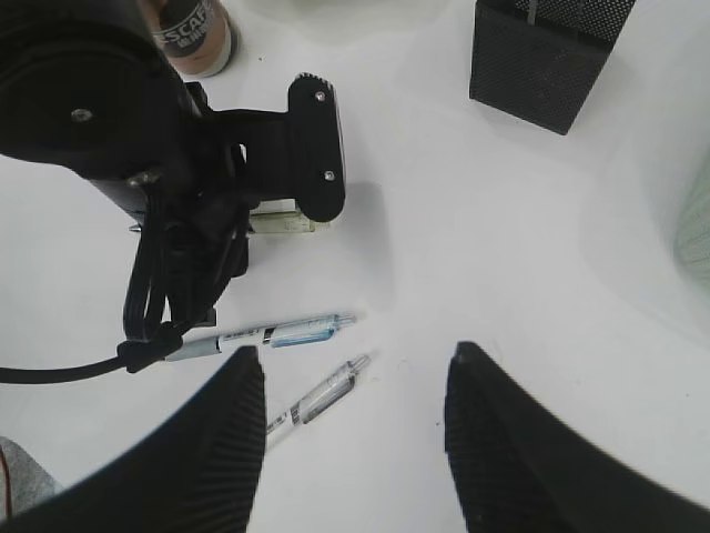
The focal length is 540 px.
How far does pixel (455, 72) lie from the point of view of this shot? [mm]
391 mm.
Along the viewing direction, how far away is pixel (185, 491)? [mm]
68 mm.
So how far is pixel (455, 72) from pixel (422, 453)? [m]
0.261 m.
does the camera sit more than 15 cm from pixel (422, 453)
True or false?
True.
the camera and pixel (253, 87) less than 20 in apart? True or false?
True.
